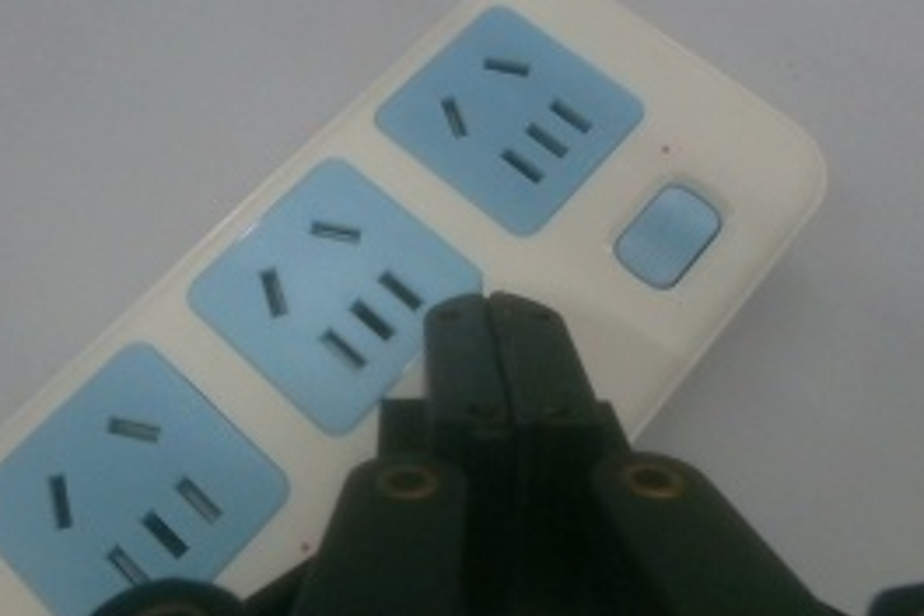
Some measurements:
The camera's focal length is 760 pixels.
Measured across, the blue switch comes to 12 millimetres.
The distance between the lens and the strip is 110 millimetres.
Along the camera's viewing axis, the blue switch is 121 millimetres out.
